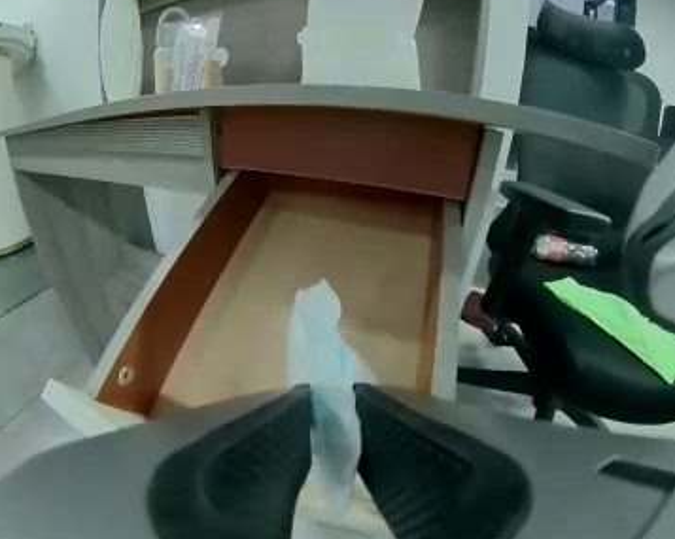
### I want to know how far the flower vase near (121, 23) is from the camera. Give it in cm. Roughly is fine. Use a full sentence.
The flower vase near (121, 23) is at a depth of 29 centimeters.

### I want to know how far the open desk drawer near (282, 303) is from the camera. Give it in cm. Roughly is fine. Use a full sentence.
The open desk drawer near (282, 303) is at a depth of 23 centimeters.

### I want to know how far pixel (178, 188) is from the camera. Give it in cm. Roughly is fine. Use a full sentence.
Pixel (178, 188) is at a depth of 25 centimeters.

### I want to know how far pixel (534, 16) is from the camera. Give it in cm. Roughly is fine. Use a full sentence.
Pixel (534, 16) is at a depth of 50 centimeters.

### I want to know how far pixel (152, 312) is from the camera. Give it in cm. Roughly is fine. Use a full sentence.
Pixel (152, 312) is at a depth of 17 centimeters.

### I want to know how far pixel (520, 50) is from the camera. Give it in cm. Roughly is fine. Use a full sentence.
Pixel (520, 50) is at a depth of 38 centimeters.

